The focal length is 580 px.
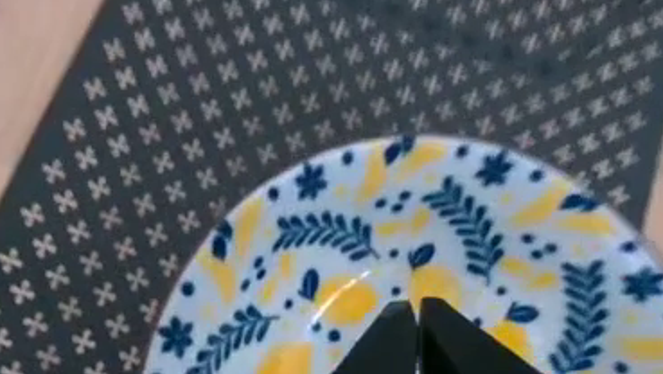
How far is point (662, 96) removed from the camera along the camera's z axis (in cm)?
22.1

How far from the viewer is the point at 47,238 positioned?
0.204m

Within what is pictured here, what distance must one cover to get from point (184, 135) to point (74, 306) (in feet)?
0.231

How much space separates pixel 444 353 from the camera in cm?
7.8

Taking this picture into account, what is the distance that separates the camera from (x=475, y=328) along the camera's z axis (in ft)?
0.285

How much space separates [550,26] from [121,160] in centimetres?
17.0

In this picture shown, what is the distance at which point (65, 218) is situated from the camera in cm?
20.6

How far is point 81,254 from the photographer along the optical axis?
204mm

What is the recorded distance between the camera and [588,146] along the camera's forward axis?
0.702ft

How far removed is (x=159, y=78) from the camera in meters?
0.220

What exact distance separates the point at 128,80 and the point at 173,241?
0.063 metres

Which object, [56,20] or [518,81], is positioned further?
[56,20]

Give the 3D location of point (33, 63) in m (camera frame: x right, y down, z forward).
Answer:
(-0.180, -0.074, 0.360)

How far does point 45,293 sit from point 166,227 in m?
0.045

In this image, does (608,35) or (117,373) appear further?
(608,35)

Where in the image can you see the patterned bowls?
(423, 288)

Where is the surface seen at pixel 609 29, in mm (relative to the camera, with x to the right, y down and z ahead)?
(109, -61, 227)

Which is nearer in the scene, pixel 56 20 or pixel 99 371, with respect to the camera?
pixel 99 371
